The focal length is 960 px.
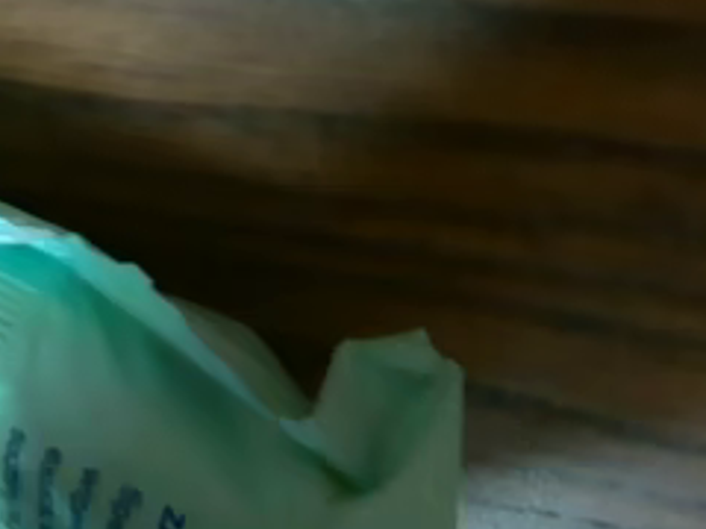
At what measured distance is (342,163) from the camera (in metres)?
0.084

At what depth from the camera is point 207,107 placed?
0.083 metres

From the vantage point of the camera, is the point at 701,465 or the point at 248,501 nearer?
the point at 248,501

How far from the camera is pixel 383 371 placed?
7.7 cm

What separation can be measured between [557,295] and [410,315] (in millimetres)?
13

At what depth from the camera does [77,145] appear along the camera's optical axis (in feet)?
0.285

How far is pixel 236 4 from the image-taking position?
0.258 feet

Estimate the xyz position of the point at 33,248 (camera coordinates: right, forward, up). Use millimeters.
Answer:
(-27, 77, 1)

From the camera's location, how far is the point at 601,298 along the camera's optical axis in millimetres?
87

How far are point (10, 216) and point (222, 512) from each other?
0.031 m

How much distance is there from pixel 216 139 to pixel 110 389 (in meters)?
0.025

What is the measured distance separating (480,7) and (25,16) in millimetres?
39

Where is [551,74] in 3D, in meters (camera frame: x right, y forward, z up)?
(0.015, 0.078, 0.015)

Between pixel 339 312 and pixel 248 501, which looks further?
pixel 339 312

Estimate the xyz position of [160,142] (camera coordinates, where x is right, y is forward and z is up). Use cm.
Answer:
(-1.8, 8.6, 1.1)

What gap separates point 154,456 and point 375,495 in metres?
0.017

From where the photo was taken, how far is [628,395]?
91mm

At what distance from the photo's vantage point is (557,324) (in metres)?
0.089

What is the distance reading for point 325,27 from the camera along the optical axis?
0.258 feet
